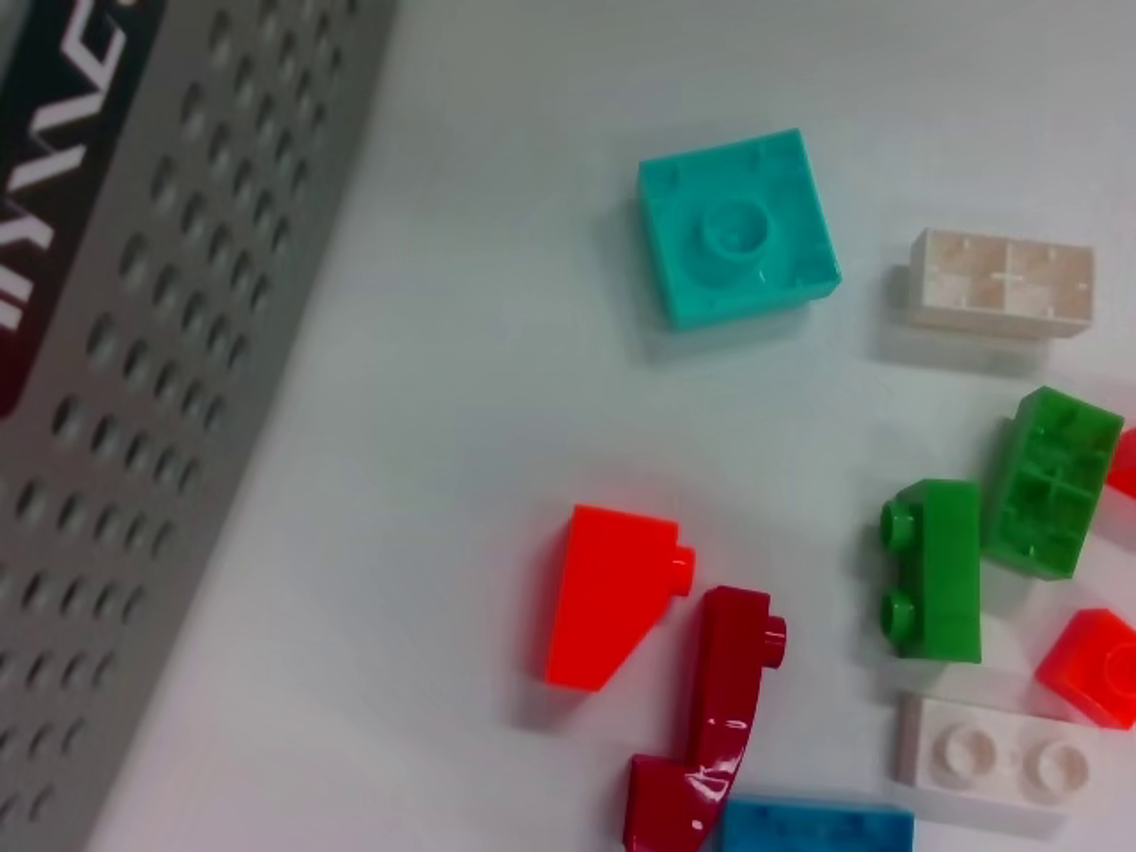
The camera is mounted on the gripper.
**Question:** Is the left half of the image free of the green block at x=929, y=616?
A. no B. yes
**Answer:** B. yes

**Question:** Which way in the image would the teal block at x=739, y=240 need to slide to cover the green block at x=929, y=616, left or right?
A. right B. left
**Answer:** A. right

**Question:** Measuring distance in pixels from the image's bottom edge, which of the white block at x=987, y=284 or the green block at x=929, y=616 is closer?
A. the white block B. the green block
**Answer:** B. the green block

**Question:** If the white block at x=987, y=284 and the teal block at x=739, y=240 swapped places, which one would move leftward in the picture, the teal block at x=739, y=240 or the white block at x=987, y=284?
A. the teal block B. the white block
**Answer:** B. the white block

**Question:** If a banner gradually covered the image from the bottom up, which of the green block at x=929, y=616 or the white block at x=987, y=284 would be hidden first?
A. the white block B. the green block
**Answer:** B. the green block

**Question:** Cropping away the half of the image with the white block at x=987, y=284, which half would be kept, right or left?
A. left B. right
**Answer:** A. left

